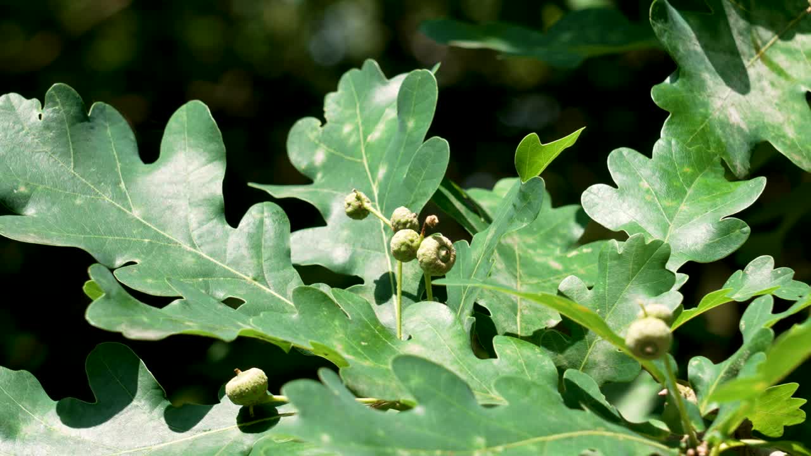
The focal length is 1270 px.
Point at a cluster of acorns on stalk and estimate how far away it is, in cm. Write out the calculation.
Position in the image: (408, 235)
Endpoints: (346, 196), (452, 265)
Span in the image = sqrt((452 - 346)^2 + (265 - 196)^2) = 126 px
Real span: about 2.9 cm
Distance from the camera = focal length * real span / span in the image = 1270 * 2.9 / 126 = 29.2 cm
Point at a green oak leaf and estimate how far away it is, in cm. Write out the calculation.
Position in the image: (330, 334)
Endpoints: (96, 301), (554, 366)
Span in the image = sqrt((554 - 96)^2 + (366 - 301)^2) = 463 px
Real span: about 9.8 cm
Distance from the camera = focal length * real span / span in the image = 1270 * 9.8 / 463 = 26.9 cm
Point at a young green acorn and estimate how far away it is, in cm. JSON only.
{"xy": [649, 337], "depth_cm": 24.0}
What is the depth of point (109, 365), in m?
0.299
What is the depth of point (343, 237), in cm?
33.3
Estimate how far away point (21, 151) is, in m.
0.308
